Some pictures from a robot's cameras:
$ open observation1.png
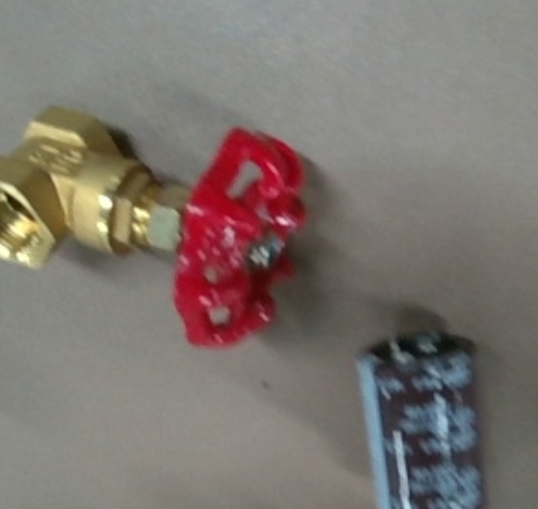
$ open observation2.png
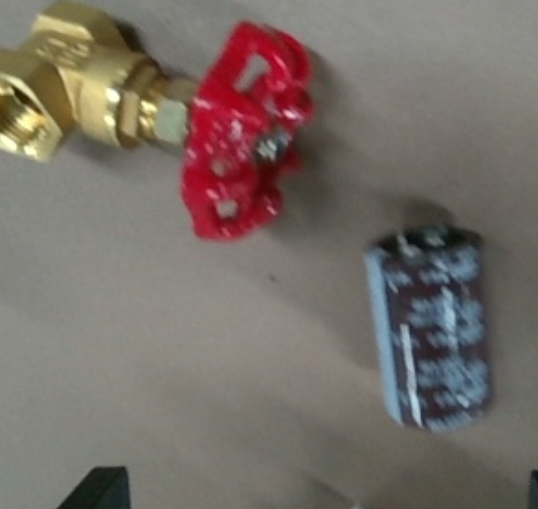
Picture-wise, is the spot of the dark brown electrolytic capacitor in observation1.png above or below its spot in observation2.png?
below
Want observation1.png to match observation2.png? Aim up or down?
down
